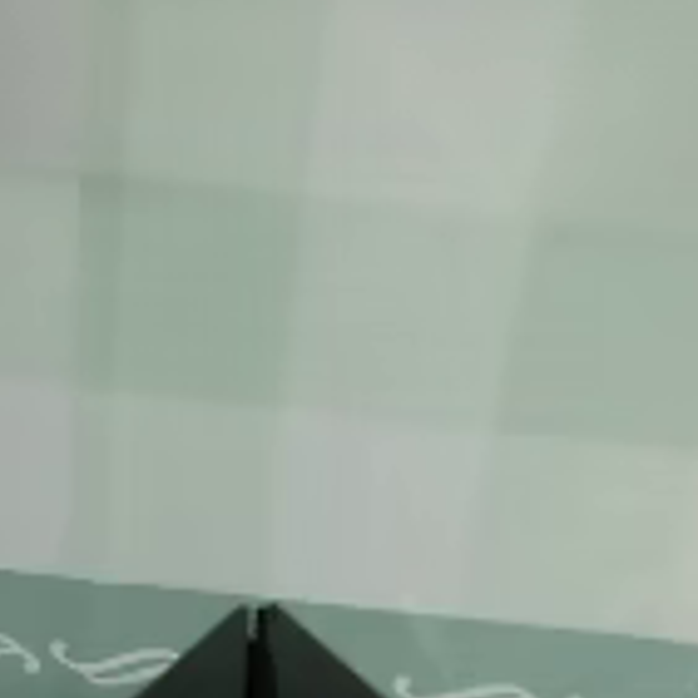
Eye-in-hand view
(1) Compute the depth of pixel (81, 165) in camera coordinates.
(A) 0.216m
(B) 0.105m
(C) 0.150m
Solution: A
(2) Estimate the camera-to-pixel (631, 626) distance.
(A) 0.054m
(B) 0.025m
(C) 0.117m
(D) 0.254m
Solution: D
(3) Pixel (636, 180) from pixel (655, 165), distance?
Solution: 0.004m
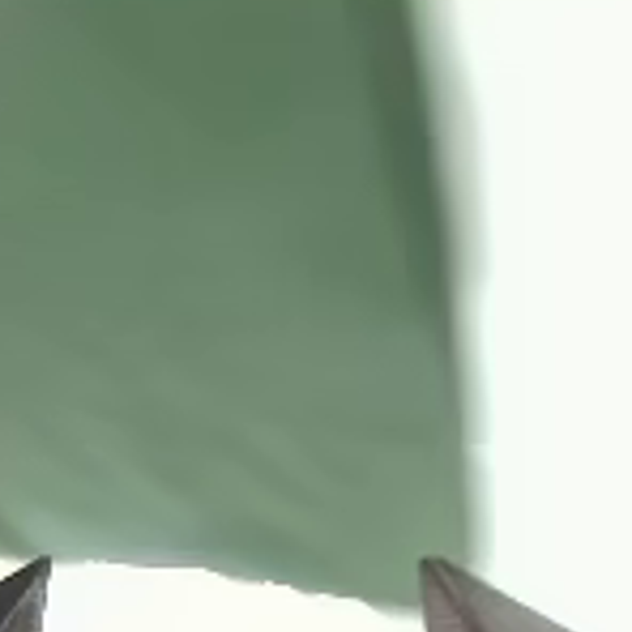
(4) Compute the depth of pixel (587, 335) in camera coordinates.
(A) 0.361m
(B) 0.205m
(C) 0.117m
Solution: B
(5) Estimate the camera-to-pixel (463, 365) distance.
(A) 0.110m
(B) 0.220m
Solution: B
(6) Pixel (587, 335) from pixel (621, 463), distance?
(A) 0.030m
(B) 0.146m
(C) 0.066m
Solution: A
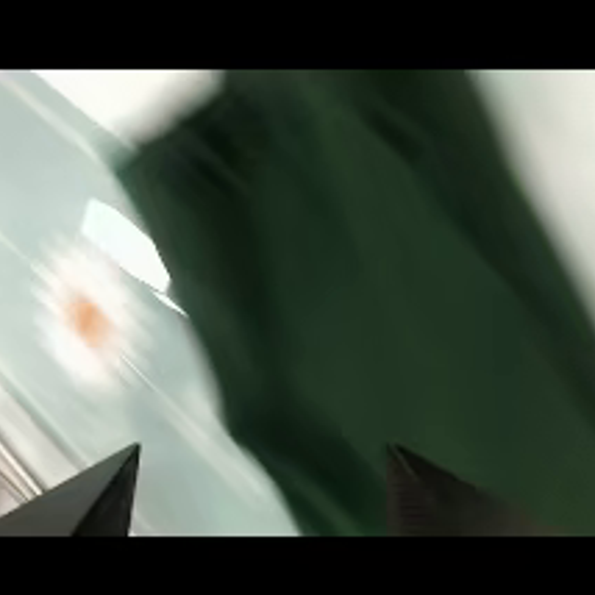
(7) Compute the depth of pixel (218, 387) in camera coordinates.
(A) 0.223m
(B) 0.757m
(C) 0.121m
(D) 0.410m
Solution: D
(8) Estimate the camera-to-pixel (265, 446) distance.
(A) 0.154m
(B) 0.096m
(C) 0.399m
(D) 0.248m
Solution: C
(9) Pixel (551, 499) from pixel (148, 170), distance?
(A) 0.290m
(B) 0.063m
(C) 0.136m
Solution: A
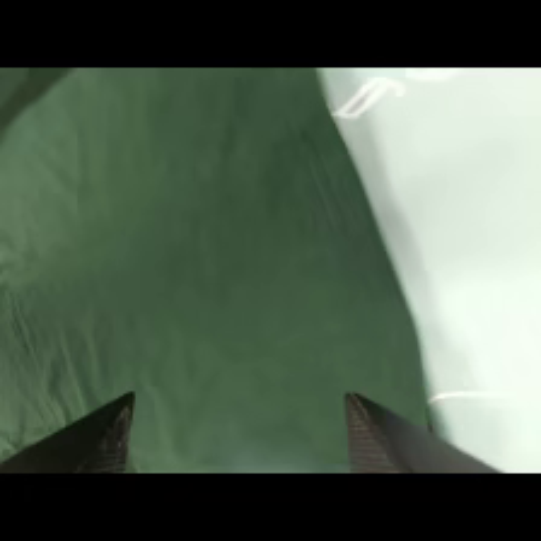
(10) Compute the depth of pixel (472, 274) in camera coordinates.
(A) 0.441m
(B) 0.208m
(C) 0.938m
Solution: B
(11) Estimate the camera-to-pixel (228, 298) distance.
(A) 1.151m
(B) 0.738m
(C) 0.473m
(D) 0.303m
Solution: D
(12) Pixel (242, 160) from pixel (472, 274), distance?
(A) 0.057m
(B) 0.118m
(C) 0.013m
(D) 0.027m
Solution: B
